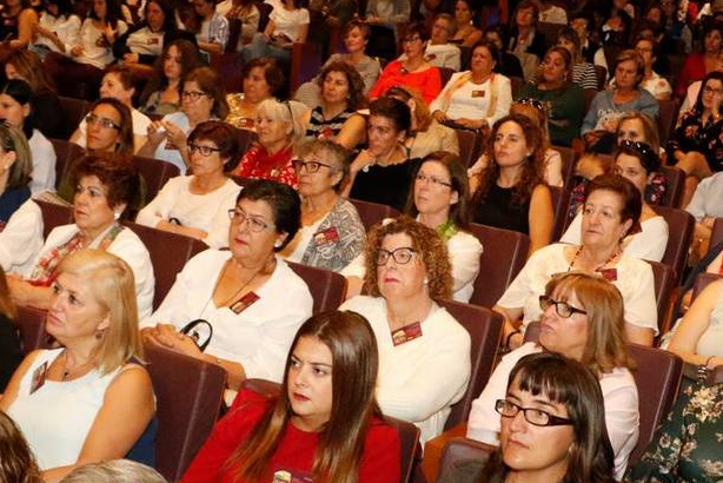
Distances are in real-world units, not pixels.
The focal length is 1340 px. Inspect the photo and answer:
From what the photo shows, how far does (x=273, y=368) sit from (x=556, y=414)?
1553 millimetres

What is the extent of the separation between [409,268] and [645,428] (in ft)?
2.60

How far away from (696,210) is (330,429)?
3.87 meters

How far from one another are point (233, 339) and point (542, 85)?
13.9 feet

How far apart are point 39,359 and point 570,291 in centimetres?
133

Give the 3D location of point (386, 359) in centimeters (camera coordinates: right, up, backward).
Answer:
(7, -34, -380)

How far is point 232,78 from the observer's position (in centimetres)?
988

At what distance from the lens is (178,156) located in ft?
21.7

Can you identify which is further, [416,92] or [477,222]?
[416,92]

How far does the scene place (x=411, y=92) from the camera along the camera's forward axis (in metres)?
6.41

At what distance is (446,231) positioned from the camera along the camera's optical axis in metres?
4.84

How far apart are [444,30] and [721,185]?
11.2 feet

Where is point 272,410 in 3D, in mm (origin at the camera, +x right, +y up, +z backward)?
(-197, -375, -2974)

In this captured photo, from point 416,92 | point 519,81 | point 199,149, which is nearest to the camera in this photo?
point 199,149

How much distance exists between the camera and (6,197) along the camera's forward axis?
16.8 feet

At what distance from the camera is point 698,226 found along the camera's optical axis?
582cm

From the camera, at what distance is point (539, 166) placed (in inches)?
220

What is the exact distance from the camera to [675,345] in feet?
14.1

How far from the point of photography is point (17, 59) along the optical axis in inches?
262

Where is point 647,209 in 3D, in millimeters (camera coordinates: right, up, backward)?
(1147, 130, -5358)

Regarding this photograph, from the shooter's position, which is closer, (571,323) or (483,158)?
(571,323)

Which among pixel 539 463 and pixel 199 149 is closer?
pixel 539 463

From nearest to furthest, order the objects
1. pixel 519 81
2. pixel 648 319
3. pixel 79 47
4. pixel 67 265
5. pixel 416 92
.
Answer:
pixel 67 265 < pixel 648 319 < pixel 416 92 < pixel 519 81 < pixel 79 47
